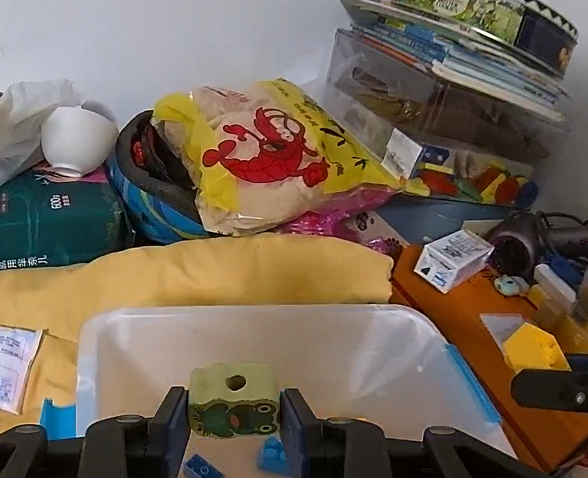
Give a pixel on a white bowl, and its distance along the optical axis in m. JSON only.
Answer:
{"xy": [77, 141], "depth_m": 0.489}

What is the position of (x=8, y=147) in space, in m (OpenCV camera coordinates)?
(-0.323, -0.116, 0.453)

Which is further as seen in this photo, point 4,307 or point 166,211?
point 166,211

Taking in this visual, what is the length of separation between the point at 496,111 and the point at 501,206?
14.2 cm

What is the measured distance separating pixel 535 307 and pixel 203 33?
0.577 meters

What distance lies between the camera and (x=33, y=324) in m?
0.386

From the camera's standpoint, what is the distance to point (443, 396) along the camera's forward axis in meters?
0.332

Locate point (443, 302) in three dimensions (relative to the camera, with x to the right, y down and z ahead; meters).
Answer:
(0.176, 0.070, 0.516)

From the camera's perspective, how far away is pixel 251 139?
0.484 meters

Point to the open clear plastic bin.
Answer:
(136, 345)

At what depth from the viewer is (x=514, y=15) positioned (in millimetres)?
439

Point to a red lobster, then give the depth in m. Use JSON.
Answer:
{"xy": [278, 153], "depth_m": 0.489}

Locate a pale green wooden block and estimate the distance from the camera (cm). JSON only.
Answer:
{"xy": [233, 401], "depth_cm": 12.8}

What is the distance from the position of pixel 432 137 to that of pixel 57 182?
0.485m

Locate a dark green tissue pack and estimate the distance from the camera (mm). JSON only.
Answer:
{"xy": [6, 234], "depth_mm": 422}

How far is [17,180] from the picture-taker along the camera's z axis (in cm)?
48.9

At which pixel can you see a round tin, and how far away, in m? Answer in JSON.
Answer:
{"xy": [482, 5], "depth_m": 0.446}

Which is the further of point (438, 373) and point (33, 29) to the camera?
point (33, 29)

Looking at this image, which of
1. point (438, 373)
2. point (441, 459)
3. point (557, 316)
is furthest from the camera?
point (557, 316)

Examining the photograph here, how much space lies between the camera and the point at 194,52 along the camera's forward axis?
0.613m

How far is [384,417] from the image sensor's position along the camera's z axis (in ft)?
1.309

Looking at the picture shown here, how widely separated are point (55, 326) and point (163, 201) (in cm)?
18.7

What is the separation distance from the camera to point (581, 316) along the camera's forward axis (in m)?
0.487
